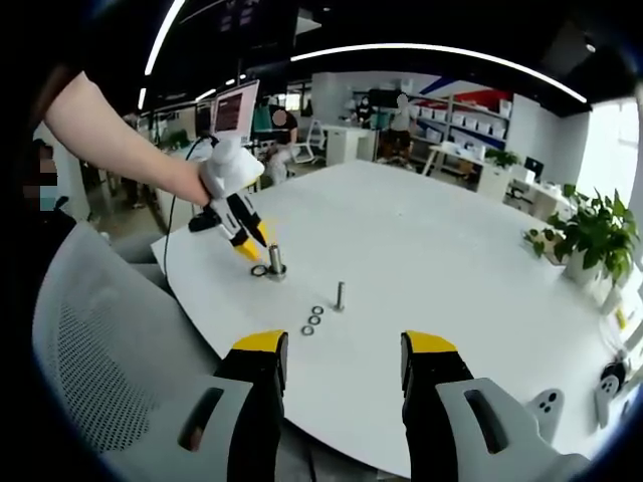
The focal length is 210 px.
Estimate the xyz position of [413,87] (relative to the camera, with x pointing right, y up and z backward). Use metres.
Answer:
(2.067, 4.099, -4.395)

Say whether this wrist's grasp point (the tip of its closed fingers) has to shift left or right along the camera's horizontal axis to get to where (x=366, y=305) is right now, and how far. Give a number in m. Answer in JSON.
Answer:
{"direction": "right", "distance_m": 0.038}

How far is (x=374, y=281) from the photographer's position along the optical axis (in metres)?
0.393

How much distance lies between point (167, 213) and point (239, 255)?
191.3 cm

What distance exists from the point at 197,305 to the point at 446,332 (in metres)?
0.429

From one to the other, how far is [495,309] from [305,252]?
42.5cm

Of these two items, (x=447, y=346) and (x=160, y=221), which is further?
(x=160, y=221)

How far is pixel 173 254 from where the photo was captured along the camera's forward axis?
412 mm

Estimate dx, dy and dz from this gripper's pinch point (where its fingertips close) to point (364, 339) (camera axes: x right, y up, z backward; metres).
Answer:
(0.029, -0.093, -0.159)

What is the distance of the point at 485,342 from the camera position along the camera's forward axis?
0.863ft

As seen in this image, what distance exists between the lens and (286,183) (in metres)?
0.832

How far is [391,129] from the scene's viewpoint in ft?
13.281

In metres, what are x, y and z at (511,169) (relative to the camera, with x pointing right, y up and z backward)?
(2.549, 1.023, -2.183)

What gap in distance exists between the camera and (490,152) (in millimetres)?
2493

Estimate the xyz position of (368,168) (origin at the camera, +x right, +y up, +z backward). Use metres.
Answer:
(0.172, 0.391, -1.115)

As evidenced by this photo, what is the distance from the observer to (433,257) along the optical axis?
1.519 ft

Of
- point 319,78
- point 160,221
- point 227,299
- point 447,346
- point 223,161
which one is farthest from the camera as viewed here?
point 319,78

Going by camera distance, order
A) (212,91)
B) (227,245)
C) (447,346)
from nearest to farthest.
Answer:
(447,346)
(227,245)
(212,91)

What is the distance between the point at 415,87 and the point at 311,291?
618.9cm

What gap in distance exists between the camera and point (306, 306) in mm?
335

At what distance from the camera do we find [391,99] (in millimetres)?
3497

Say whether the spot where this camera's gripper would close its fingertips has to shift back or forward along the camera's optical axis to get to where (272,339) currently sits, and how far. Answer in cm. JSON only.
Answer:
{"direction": "back", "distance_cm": 3.5}

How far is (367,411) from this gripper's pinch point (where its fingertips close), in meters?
0.170

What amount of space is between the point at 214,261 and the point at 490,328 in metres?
0.572

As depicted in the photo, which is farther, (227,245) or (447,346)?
(227,245)

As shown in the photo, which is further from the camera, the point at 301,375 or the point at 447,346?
the point at 301,375

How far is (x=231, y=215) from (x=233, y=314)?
162 millimetres
